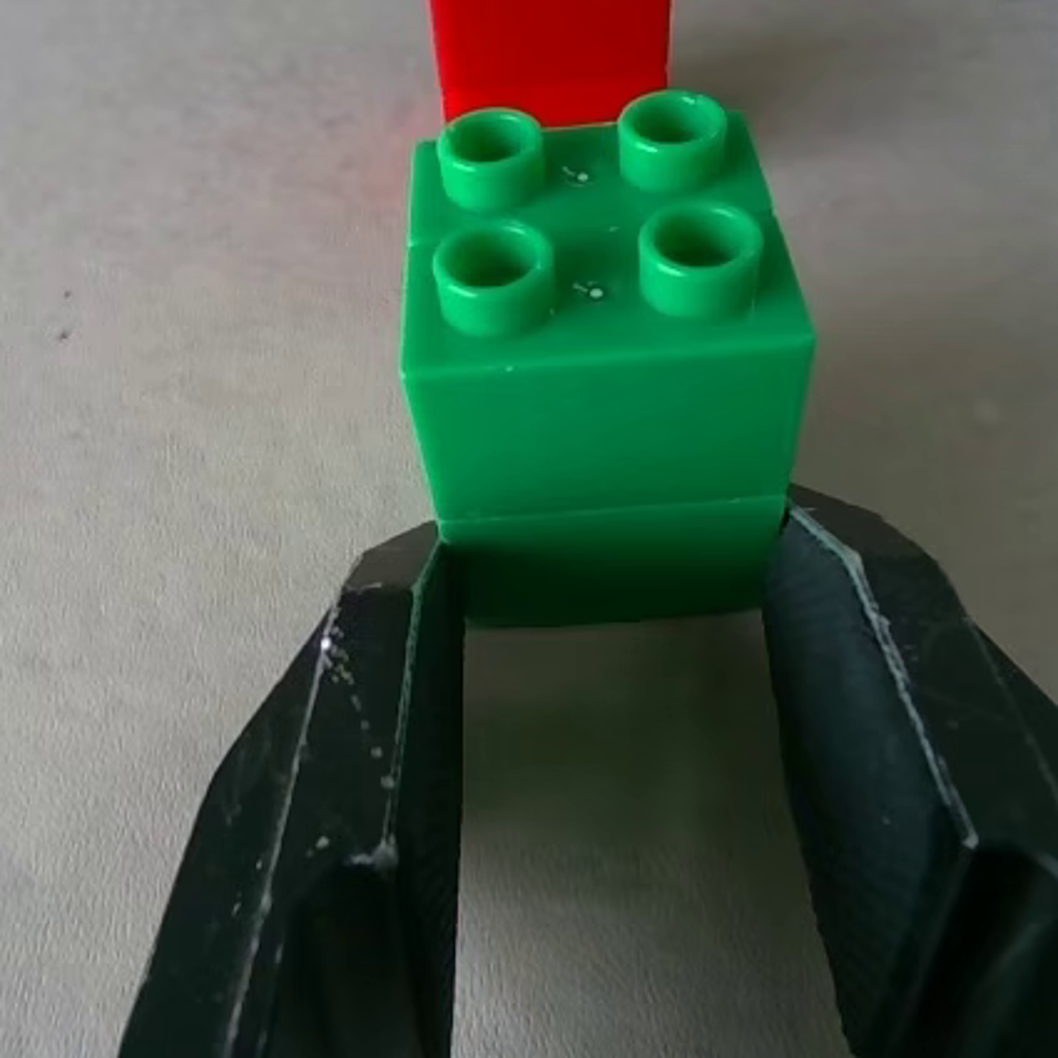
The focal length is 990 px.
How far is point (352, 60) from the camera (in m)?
0.182
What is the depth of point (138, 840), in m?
0.093
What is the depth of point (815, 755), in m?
0.080
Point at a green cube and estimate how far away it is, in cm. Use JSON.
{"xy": [611, 334], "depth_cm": 7.7}
